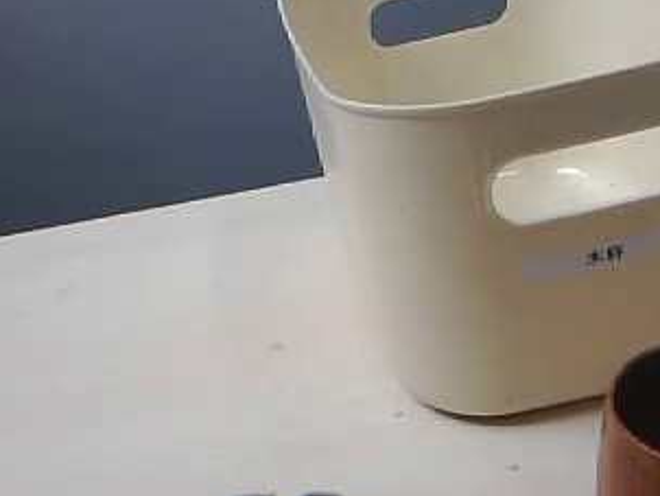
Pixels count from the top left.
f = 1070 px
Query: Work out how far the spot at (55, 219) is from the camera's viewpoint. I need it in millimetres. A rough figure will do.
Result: 1136
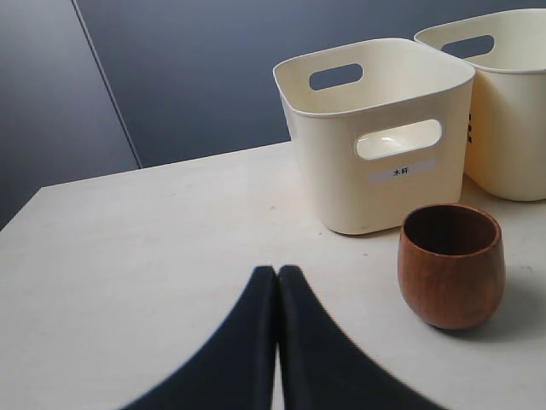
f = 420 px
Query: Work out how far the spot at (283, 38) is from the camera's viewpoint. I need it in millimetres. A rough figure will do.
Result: 1000
